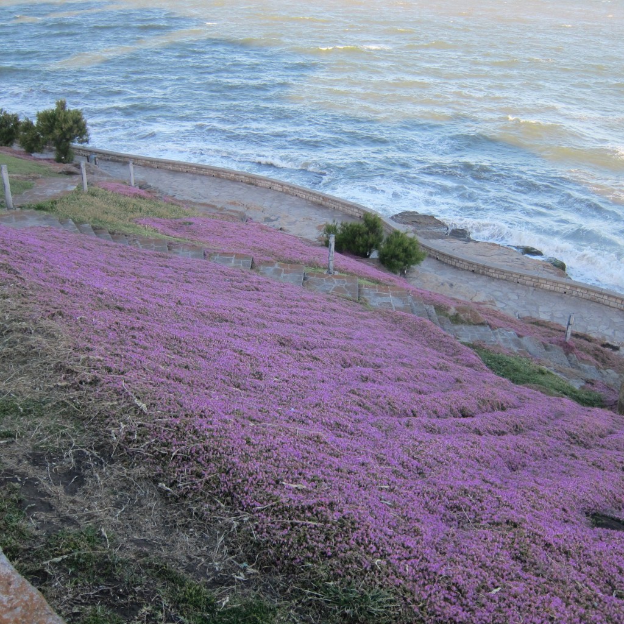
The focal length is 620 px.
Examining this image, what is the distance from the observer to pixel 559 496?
189 inches

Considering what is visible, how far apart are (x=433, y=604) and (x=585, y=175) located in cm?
3152

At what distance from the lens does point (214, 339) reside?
21.6ft

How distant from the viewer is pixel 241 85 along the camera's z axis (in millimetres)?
44094

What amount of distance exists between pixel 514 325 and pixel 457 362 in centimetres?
500

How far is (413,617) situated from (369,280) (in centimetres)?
1098

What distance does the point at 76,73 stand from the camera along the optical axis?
46.5 metres

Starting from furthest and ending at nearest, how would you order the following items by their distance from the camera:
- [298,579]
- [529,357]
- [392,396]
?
[529,357], [392,396], [298,579]

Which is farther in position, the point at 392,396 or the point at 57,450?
the point at 392,396

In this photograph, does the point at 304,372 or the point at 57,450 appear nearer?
the point at 57,450

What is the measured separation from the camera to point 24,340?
566 cm

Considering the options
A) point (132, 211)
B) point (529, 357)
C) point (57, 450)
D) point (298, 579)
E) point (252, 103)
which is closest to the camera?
point (298, 579)

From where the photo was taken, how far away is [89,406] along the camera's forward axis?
4.83 m

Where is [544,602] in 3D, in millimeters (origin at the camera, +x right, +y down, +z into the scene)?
(1306, 1635, 3496)

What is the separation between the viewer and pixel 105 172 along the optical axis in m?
22.5

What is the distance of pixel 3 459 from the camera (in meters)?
4.27

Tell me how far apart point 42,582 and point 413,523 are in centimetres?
218

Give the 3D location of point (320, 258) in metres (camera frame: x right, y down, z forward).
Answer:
(0.19, -1.24, 14.36)

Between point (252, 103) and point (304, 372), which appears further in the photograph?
point (252, 103)

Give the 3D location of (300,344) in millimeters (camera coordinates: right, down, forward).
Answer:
(-133, 384, 7324)

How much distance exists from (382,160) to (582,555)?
28.7 metres

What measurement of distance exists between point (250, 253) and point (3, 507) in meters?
9.92

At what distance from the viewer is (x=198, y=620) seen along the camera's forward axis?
10.7 feet
